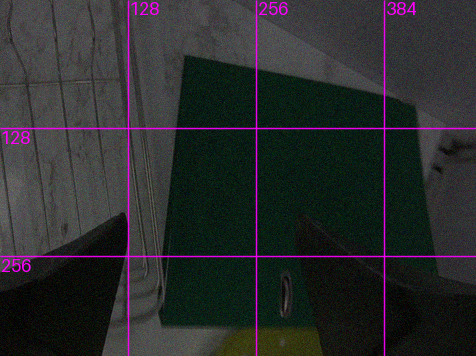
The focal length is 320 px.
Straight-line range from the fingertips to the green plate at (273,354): 297 mm.
